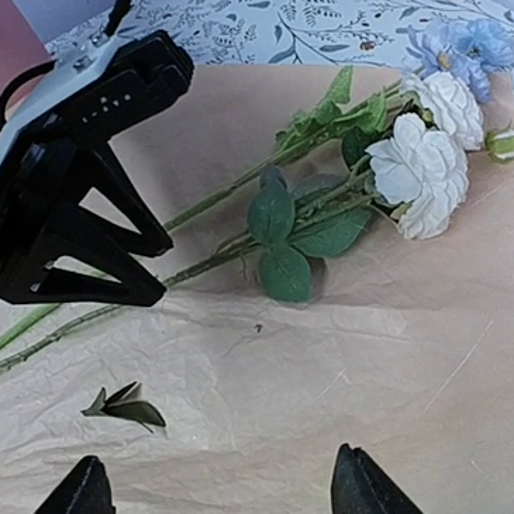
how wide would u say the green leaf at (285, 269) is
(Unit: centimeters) 3.2cm
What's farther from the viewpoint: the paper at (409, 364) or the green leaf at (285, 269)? the green leaf
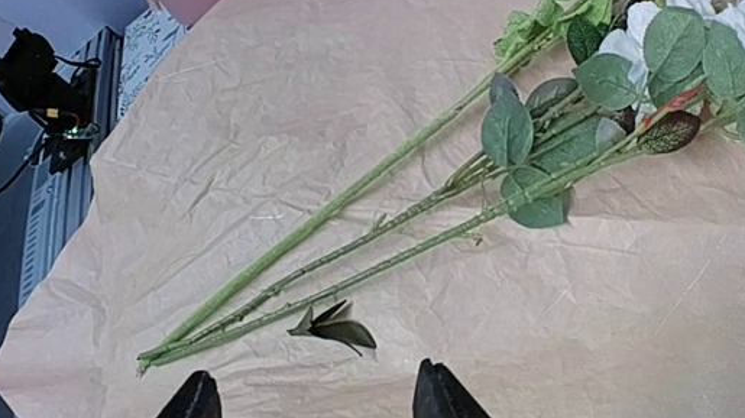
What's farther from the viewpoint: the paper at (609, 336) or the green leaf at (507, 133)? the green leaf
